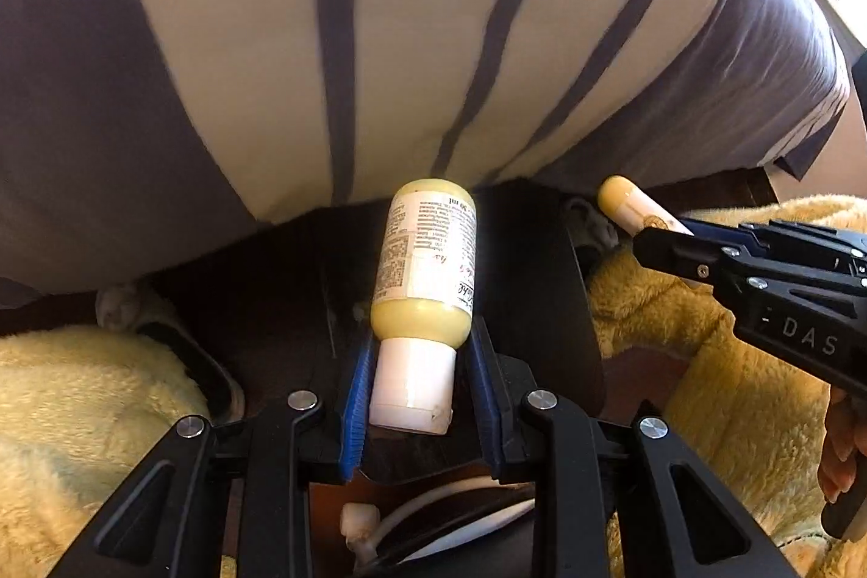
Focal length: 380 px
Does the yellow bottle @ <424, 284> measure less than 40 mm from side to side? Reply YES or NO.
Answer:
YES
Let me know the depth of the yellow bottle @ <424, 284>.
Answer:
106 mm
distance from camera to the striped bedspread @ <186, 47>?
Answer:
73 mm
